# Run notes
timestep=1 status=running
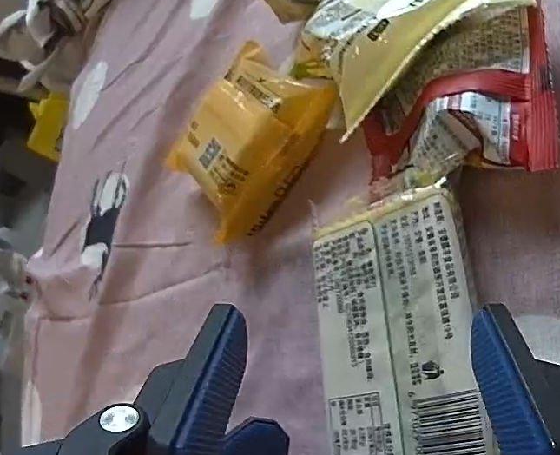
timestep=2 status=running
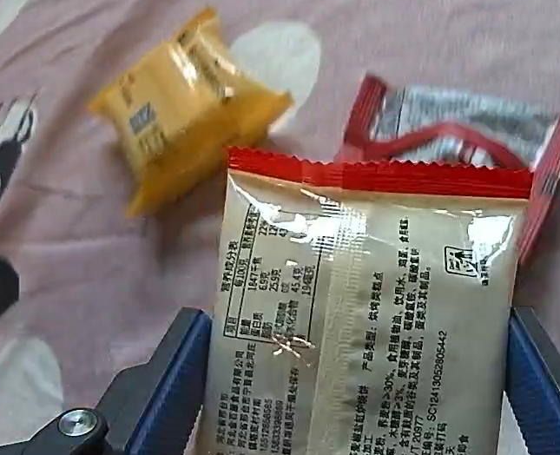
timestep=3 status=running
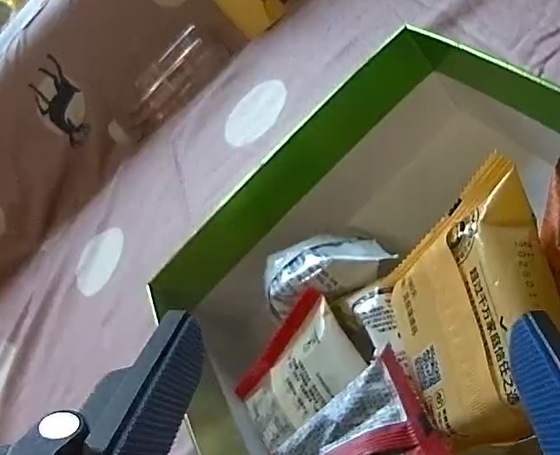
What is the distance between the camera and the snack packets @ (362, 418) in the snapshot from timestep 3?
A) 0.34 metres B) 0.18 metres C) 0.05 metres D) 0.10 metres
B
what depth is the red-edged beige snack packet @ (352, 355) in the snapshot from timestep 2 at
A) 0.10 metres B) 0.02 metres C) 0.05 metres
A
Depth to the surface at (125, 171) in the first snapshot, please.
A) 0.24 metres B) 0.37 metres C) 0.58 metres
B
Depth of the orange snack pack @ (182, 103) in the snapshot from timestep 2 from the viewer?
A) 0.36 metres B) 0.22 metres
B
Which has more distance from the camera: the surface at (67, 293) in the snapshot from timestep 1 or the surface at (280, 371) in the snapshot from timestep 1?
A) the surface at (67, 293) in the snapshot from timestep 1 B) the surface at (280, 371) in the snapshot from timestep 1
A
